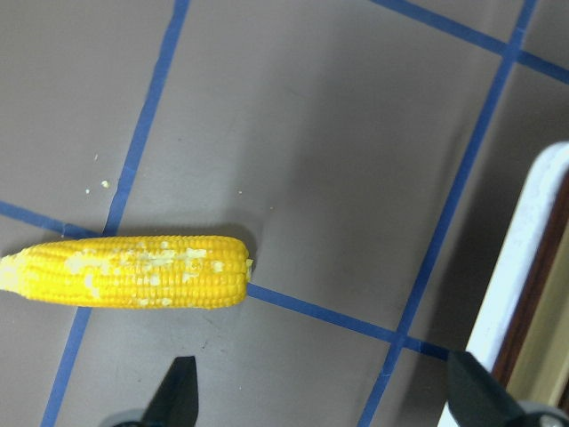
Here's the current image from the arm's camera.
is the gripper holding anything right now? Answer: no, it doesn't look like the gripper is holding anything.
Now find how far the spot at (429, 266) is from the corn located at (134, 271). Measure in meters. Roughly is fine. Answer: About 0.22 metres
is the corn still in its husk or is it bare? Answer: it's bare, with the yellow kernels showing.
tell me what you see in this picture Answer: a yellow corn cob lies on a grey surface with blue grid lines, with part of a white-edged brown and tan object on the right and dark gripper tips at the bottom.
